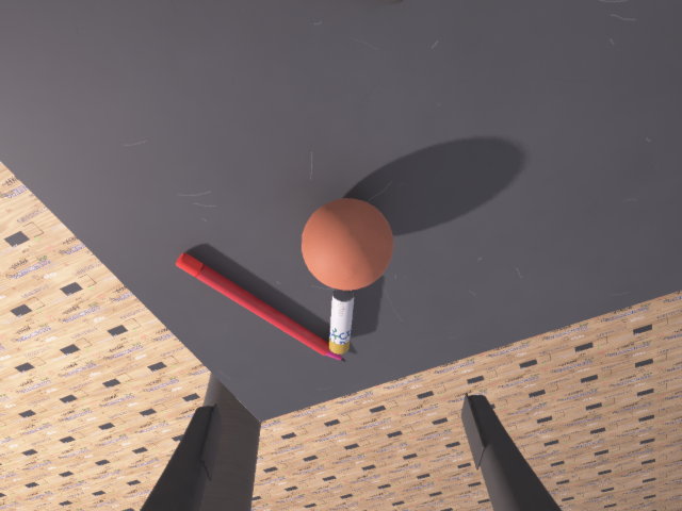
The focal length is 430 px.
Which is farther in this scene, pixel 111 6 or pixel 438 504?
pixel 438 504

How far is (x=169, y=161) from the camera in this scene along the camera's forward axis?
232 millimetres

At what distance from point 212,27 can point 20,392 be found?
1.647m

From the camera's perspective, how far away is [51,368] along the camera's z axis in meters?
1.345

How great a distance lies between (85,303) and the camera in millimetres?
1196

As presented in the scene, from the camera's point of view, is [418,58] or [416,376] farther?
[416,376]

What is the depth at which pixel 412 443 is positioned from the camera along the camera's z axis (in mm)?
1683

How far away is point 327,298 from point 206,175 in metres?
0.113

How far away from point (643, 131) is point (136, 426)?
171.7 cm

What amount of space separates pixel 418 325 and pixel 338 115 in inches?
6.42

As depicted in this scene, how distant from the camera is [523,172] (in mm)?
245

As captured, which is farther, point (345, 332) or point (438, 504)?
point (438, 504)

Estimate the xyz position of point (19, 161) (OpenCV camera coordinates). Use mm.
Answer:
(-169, -50, 228)

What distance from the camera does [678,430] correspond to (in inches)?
67.35

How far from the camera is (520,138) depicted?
233 mm

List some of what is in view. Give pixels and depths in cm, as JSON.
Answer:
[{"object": "battery", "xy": [341, 320], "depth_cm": 28.8}, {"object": "pen", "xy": [254, 305], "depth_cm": 28.4}, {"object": "ball", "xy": [347, 244], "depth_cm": 21.3}]

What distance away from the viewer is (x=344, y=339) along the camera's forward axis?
29.9cm

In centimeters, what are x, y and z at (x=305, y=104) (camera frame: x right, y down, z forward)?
(-1.8, -7.6, 21.8)
